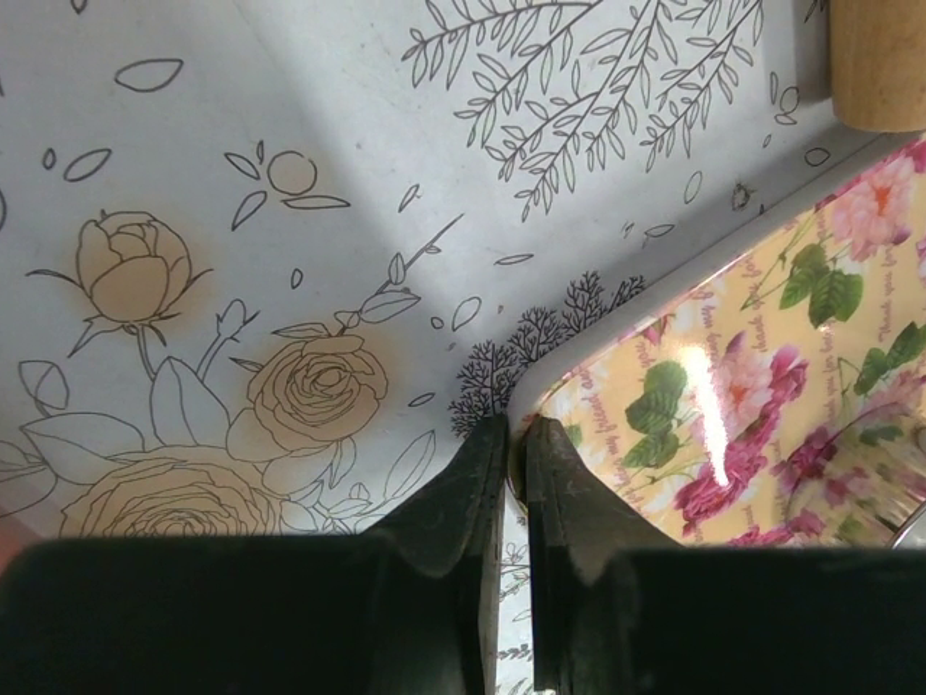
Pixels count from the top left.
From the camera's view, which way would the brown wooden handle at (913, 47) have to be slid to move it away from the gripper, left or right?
right

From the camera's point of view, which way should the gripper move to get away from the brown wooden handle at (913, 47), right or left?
left

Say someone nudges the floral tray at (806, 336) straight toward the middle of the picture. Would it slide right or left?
left

